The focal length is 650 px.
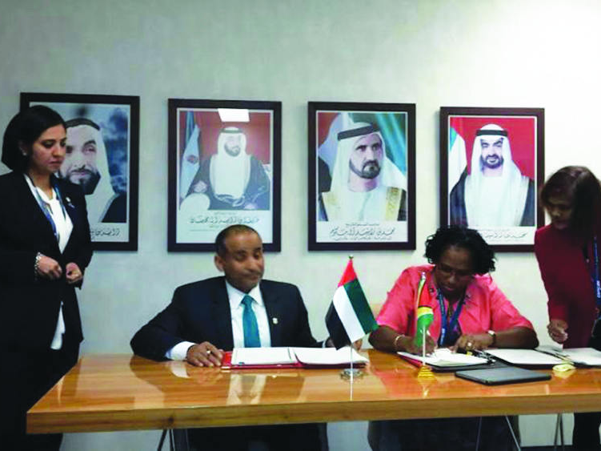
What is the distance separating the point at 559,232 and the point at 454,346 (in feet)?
2.07

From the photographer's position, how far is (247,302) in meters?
2.45

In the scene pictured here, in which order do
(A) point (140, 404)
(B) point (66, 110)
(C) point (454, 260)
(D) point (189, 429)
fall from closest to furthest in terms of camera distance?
1. (A) point (140, 404)
2. (D) point (189, 429)
3. (C) point (454, 260)
4. (B) point (66, 110)

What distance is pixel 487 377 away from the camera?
183 centimetres

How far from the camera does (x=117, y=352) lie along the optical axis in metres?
3.47

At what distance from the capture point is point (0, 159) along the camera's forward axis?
3.45 metres

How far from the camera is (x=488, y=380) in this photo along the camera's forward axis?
71.0 inches

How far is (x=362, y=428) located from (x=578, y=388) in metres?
1.98

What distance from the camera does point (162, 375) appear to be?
1.97 metres

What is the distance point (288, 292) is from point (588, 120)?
7.23 ft

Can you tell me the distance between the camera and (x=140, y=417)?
1.55m

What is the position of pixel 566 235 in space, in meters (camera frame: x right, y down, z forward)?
(1.03, 0.04, 2.47)

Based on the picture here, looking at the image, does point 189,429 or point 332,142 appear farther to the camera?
point 332,142

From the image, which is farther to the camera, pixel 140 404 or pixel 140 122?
pixel 140 122

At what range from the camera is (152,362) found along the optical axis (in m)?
2.20

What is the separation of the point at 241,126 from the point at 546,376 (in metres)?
2.15

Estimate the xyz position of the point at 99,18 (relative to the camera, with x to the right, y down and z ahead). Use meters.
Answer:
(-1.05, -1.08, 3.48)

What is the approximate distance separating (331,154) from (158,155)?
35.9 inches

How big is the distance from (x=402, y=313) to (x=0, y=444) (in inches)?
62.4

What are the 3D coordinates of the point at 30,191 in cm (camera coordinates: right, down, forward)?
(-103, -13, 255)

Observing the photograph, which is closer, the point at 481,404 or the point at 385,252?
the point at 481,404

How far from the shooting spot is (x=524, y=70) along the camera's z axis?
3.63 metres

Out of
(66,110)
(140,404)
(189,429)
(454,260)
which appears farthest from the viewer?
(66,110)
